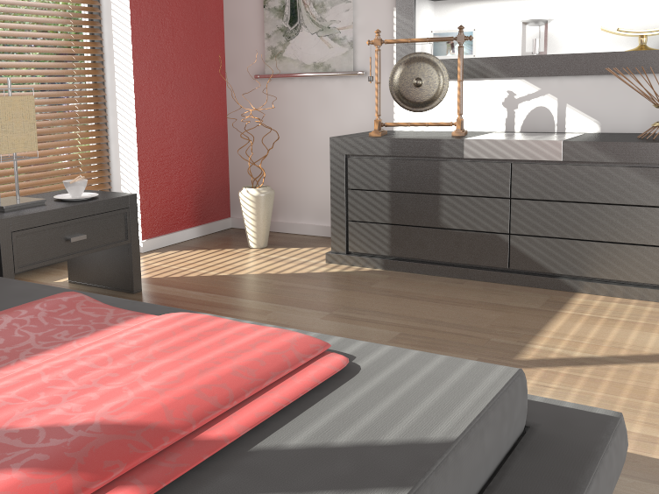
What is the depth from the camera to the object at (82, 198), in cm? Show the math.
Opposite edges: (53, 198), (98, 195)
Physical size parallel to the image plane ≈ 18.6 cm
Size in pixels = sqrt((98 - 53)^2 + (198 - 195)^2) = 45 px
Focal length ≈ 780 px
Distance from the camera = focal length * physical size / size in pixels = 780 * 18.6 / 45 = 322.4 cm
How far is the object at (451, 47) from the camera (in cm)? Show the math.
Opposite edges: (432, 43), (473, 43)
Physical size parallel to the image plane ≈ 20.7 cm
Size in pixels = 473 - 432 = 41 px
Distance from the camera = focal length * physical size / size in pixels = 780 * 20.7 / 41 = 393.8 cm
